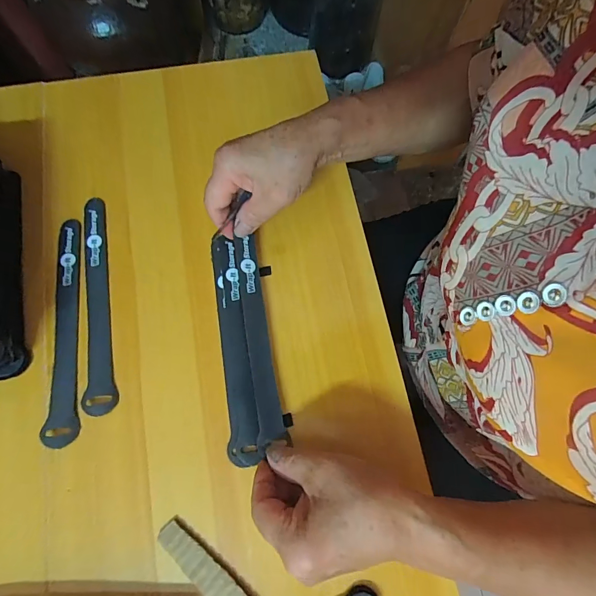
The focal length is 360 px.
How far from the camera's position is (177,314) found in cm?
32.8

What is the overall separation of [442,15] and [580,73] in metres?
0.975

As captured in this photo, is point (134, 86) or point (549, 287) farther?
point (134, 86)

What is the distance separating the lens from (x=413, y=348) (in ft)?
1.182

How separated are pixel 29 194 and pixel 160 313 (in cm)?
18.0

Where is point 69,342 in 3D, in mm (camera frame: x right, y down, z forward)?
(-198, 38, 312)

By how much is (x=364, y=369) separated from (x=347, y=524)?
128 mm

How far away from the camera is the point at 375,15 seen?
2.888ft

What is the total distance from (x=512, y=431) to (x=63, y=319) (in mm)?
351

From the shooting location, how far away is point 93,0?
0.652m

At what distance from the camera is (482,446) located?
31.4 centimetres

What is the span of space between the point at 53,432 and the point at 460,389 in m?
0.331

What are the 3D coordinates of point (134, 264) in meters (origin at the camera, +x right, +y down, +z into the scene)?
(-0.150, -0.031, 0.331)

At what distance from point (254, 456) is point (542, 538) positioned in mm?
197

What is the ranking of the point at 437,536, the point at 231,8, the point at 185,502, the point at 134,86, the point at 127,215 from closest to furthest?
the point at 437,536
the point at 185,502
the point at 127,215
the point at 134,86
the point at 231,8

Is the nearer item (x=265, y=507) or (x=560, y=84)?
(x=560, y=84)

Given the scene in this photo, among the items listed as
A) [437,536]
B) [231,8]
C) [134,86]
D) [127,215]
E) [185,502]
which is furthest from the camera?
[231,8]

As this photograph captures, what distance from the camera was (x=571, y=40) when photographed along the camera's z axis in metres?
0.186

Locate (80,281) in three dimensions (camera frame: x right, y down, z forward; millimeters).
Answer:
(-196, -14, 324)

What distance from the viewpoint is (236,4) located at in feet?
2.962

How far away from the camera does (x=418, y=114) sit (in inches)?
12.43

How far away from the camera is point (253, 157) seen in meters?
0.263

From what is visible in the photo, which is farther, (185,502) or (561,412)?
(185,502)
